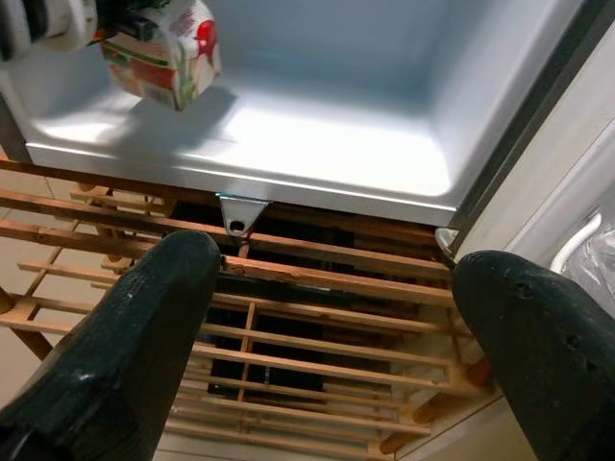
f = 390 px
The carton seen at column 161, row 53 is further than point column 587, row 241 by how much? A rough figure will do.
0.11m.
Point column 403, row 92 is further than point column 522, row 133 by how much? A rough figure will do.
0.18m.
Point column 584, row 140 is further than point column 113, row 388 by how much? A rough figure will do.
0.13m.
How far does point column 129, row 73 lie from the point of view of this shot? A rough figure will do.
0.32m.
